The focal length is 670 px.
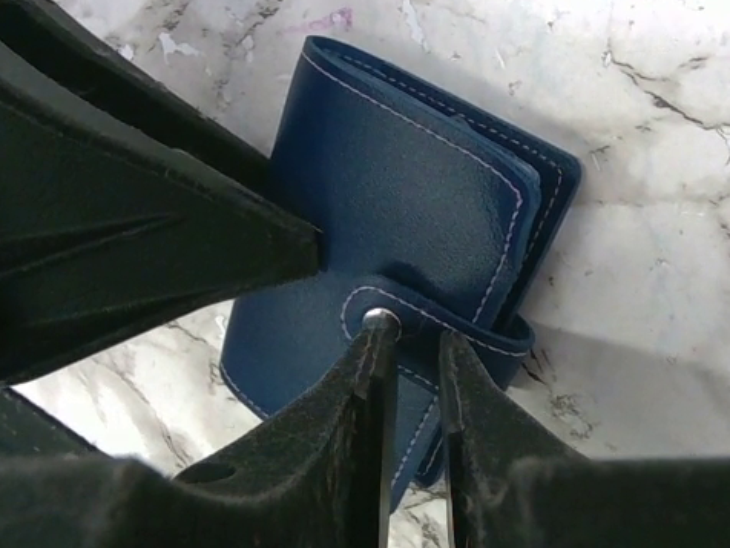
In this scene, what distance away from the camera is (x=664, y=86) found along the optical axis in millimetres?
129

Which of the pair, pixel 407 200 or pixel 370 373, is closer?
pixel 370 373

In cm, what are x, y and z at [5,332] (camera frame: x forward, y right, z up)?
(14.8, -7.5, -1.2)

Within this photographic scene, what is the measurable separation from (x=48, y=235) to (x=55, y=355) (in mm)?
27

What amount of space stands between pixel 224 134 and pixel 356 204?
4.4 centimetres

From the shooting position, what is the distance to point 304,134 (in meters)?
0.167

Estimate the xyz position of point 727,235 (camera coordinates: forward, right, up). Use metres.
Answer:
(0.129, 0.075, 0.008)

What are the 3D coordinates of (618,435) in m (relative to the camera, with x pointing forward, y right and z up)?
(0.155, 0.061, -0.039)

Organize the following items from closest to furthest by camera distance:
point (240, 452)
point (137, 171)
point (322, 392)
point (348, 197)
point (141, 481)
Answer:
point (141, 481) → point (240, 452) → point (322, 392) → point (137, 171) → point (348, 197)

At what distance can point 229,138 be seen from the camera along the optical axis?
179 millimetres

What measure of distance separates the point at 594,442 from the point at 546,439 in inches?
3.35

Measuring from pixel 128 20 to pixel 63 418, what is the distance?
183 mm

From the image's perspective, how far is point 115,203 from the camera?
14.1 cm

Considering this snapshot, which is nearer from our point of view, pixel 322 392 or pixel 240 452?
pixel 240 452

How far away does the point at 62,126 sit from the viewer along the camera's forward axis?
12.6cm

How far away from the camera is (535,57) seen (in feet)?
0.474

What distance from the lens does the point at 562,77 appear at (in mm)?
142

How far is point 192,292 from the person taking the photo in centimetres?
16.0

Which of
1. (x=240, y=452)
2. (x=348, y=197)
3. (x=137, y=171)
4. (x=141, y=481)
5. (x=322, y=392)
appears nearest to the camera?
(x=141, y=481)

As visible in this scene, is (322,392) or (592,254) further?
(592,254)

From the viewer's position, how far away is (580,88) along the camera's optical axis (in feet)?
0.459

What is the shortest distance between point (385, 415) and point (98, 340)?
0.224ft

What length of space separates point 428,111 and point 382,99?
12mm
